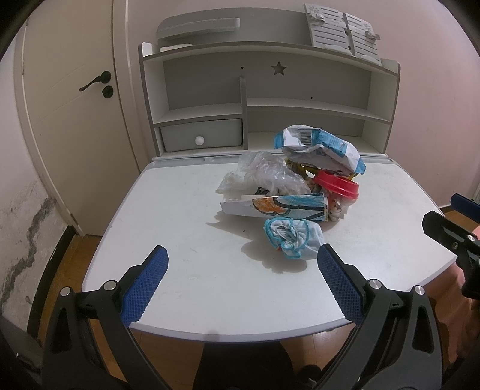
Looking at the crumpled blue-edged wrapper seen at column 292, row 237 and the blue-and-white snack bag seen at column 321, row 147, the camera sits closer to the crumpled blue-edged wrapper.
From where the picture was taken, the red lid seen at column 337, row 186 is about 0.248 m away.
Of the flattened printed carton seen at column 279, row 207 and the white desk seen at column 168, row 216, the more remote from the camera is the white desk.
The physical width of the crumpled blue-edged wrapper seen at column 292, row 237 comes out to 0.050 m.
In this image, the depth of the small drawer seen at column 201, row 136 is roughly 0.483 m.
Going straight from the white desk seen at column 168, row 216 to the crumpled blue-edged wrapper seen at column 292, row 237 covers 0.215 m.
